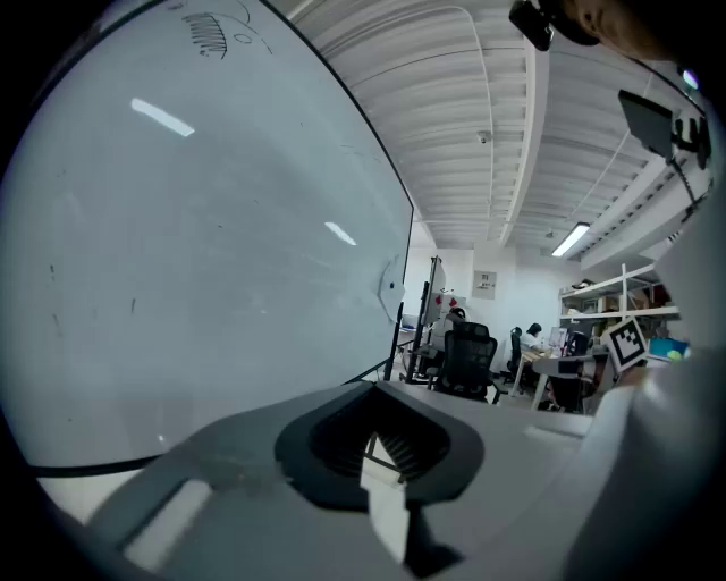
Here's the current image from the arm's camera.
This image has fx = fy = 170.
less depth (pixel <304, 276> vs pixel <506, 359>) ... Pixel <304, 276>
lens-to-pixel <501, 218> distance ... 92.9 in
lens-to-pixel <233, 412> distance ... 8.5 in
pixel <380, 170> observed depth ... 21.9 in
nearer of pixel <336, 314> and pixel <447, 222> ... Pixel <336, 314>
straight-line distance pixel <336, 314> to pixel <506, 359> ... 152.2 in
